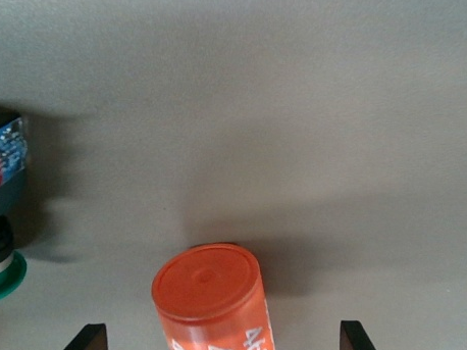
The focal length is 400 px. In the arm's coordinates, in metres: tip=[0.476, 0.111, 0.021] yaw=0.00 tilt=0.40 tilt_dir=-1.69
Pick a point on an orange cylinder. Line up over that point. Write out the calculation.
Orange cylinder: at (217, 336)
Going straight down, the gripper lands at: (226, 331)
Offset right in the image ≈ -0.002 m
Offset up in the image ≈ 0.007 m
Image right, in the arm's axes = (cos(yaw), sin(yaw)) = (cos(0.00), sin(0.00)) = (1.000, 0.000)
Image up, in the arm's axes = (-sin(yaw), cos(yaw)) = (0.000, 1.000)
Move = offset right · image right + offset up · image up = -0.002 · (1.000, 0.000) + 0.007 · (0.000, 1.000) = (-0.002, 0.007) m
Goal = tip + move = (0.476, 0.111) + (-0.002, 0.007) = (0.474, 0.118) m
Length of the move = √((-0.002)² + 0.007²) = 0.007 m
Lined up already (within 0.02 m)? 0.007 < 0.02, so yes
